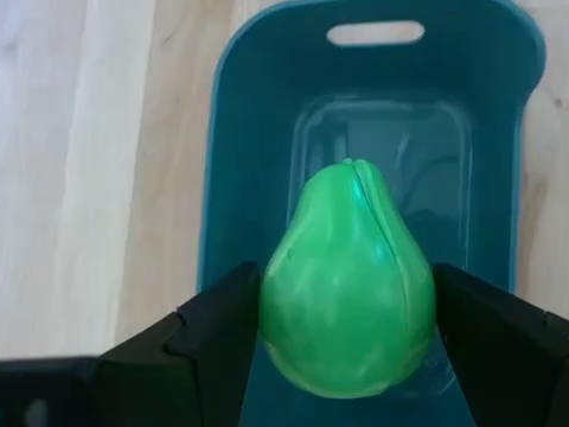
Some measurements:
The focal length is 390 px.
> Looking at the green pear-shaped fruit at x=346, y=306, how wide is it, in mm? Return JSON.
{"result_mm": 45}
> please estimate depth for the green pear-shaped fruit at x=346, y=306
Give it in mm. Return JSON.
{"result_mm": 90}
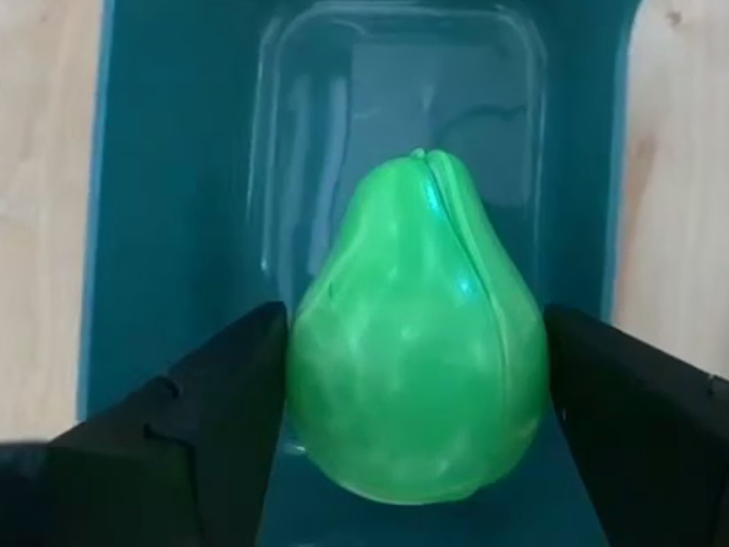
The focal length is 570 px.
> please estimate depth for the green pear-shaped fruit at x=416, y=368
Give it in mm. Return JSON.
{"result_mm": 91}
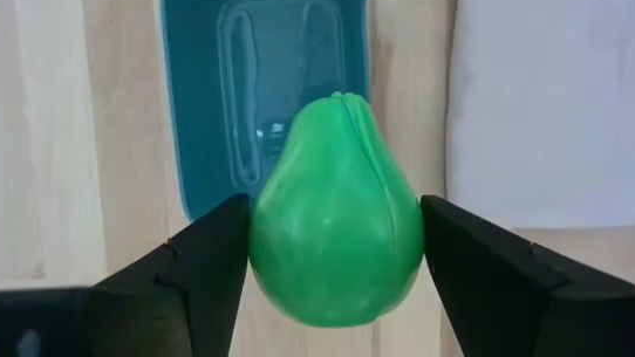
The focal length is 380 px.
> please estimate depth for the green pear-shaped fruit at x=335, y=241
Give it in mm. Return JSON.
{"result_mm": 89}
